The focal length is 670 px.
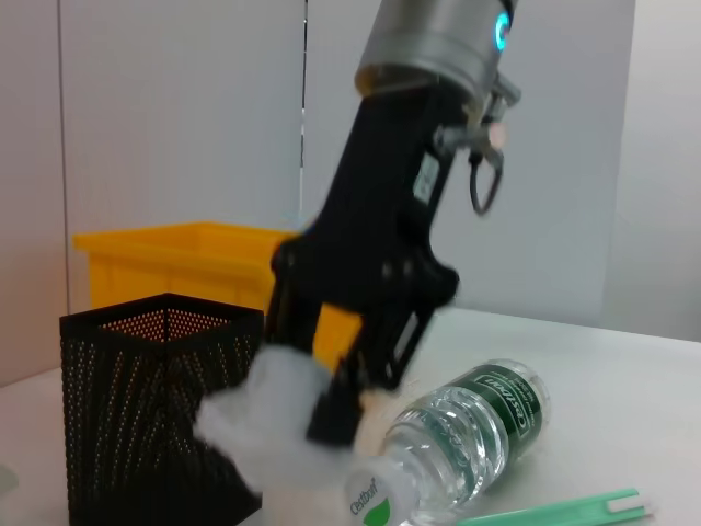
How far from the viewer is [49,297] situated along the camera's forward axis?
555 millimetres

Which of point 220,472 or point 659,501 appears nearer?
point 220,472

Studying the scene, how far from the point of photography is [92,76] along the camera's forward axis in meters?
0.57

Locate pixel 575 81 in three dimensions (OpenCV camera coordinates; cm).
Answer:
(26.3, -20.9, 76.2)

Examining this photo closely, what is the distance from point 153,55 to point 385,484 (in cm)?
48.1

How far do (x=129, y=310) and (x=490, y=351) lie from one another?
41.1 centimetres

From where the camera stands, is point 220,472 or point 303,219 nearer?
point 220,472

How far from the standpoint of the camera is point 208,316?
0.36m

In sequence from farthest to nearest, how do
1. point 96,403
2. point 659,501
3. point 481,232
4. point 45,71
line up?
point 481,232
point 45,71
point 659,501
point 96,403

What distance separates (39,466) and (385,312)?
0.878 ft

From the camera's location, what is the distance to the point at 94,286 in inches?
20.11

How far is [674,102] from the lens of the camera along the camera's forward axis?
217.2 cm

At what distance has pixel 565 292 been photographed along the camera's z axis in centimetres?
79.4

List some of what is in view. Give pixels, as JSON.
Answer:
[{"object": "small crumpled white paper ball", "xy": [268, 411]}]

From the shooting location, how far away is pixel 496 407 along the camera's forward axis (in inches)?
15.28

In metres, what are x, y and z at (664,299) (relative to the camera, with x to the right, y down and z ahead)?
(1.075, 0.114, 2.256)

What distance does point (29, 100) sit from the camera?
0.52 metres

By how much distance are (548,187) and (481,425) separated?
19.00 inches
